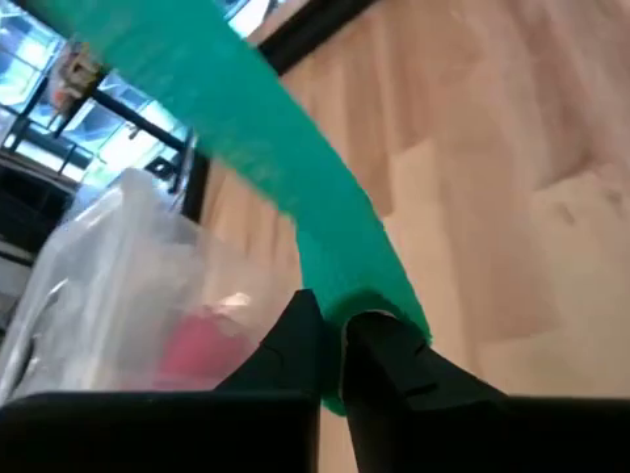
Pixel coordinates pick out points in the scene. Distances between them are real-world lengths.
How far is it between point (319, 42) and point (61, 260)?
0.381 m

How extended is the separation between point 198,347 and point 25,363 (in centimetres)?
13.1

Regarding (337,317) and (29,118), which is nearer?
(337,317)

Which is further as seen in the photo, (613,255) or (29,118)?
(29,118)

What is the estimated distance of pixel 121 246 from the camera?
0.262 m

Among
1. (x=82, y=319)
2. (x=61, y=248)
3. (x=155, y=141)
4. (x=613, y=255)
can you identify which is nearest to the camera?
(x=613, y=255)

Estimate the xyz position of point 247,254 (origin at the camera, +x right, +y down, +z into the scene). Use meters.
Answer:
(-0.071, 0.019, 0.438)

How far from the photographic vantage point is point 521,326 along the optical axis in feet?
0.771

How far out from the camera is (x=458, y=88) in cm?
33.9

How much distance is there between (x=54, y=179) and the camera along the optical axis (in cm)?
430.0

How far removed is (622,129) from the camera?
0.244 m

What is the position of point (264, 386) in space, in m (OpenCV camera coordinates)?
(-0.007, 0.022, 0.060)

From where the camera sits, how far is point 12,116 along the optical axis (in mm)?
3891

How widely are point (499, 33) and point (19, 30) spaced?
4.280m

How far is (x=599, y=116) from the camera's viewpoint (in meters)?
0.256

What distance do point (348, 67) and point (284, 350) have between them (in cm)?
43.6

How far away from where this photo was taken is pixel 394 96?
1.272 feet
